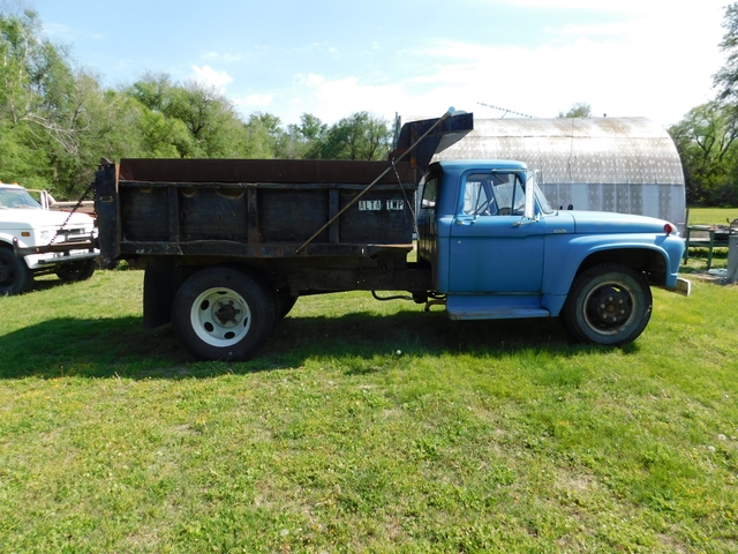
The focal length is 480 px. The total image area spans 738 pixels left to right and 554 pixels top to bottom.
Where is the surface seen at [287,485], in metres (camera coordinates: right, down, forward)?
(-0.50, 1.29, 2.96)

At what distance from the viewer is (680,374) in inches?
180

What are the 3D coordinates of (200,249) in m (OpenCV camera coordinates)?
(-1.75, -0.28, 4.95)

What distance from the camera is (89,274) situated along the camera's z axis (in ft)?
35.4

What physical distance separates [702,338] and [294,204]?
5027 mm

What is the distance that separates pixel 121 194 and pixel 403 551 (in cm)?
429

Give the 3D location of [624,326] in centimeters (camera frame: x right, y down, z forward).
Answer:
(287, 55, 538)

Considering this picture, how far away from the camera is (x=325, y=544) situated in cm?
249

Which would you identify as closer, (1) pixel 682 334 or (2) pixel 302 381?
(2) pixel 302 381

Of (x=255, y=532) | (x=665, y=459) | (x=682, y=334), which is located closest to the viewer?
(x=255, y=532)

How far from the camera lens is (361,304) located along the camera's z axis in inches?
308

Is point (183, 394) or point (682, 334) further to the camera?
point (682, 334)

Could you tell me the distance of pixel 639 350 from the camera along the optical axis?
527cm

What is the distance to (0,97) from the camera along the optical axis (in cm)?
2345

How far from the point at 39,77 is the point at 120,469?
1273 inches

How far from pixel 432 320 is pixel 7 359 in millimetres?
5092

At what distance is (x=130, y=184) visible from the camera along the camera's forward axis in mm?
4855

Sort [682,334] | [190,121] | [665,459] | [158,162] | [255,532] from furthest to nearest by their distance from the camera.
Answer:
1. [190,121]
2. [682,334]
3. [158,162]
4. [665,459]
5. [255,532]

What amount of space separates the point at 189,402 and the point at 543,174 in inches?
504

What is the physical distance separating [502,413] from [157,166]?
4.14 metres

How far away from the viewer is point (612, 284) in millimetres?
5363

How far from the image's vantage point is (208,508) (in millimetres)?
2762

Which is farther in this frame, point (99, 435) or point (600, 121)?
point (600, 121)
